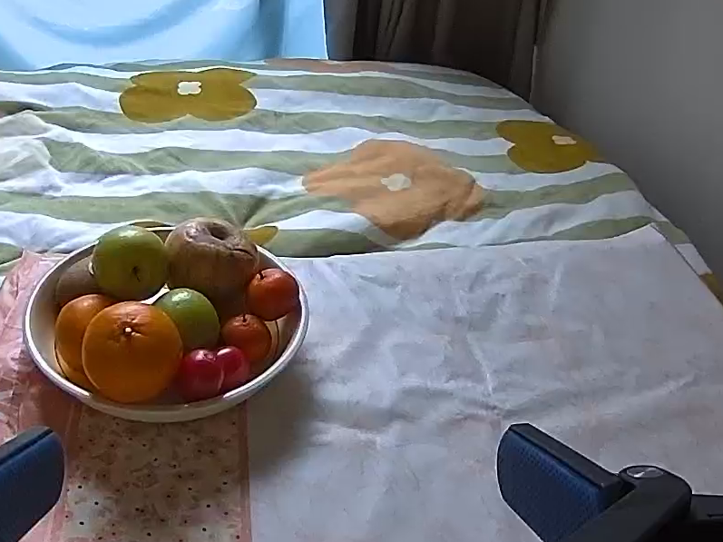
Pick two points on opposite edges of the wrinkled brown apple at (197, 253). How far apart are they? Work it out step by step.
Physical size ≈ 6.6 cm
Edge pixels: (166, 241), (252, 274)
Size in pixels = √((252 - 166)² + (274 - 241)²) = 92 px
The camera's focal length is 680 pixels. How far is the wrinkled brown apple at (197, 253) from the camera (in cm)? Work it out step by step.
Depth = focal length · physical size / size in pixels = 680 · 6.6 / 92 = 48.8 cm
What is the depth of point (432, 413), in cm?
44.6
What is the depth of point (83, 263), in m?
0.495
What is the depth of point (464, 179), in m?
1.098
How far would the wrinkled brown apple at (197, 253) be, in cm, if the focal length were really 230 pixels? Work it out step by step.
Depth = focal length · physical size / size in pixels = 230 · 6.6 / 92 = 16.5 cm
